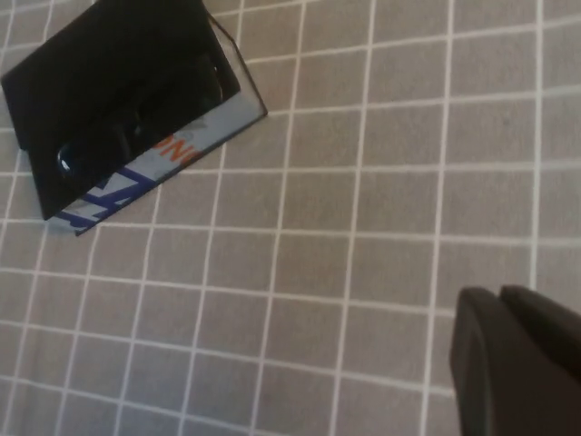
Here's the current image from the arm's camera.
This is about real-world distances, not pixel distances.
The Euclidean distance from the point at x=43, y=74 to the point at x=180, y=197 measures 151 millimetres.
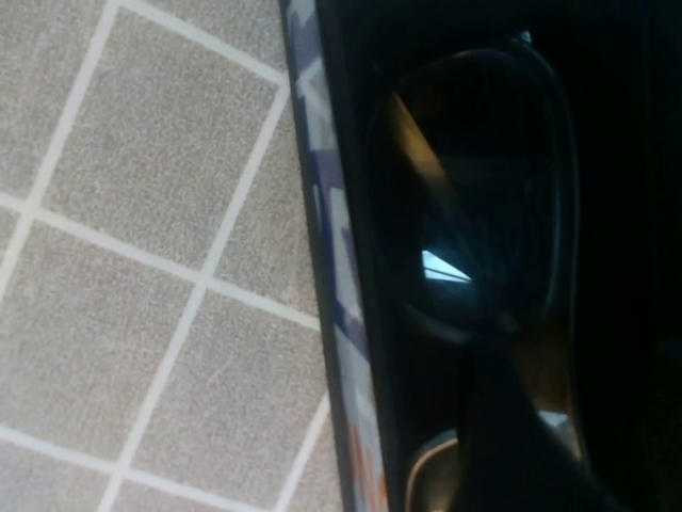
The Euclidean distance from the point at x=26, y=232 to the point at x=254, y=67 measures 62 millimetres.
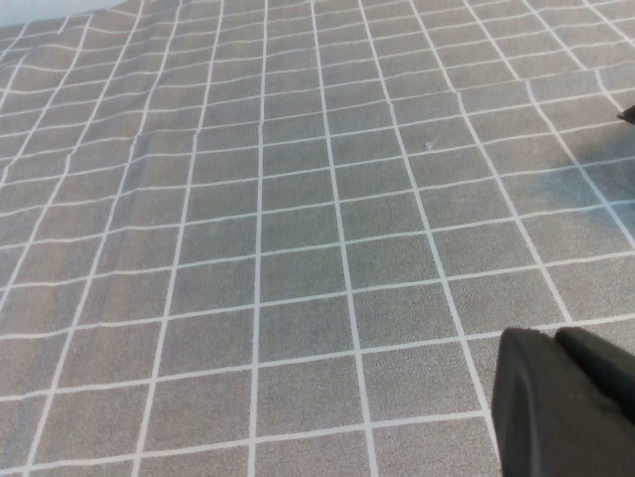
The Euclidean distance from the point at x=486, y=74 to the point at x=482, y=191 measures 158 millimetres.
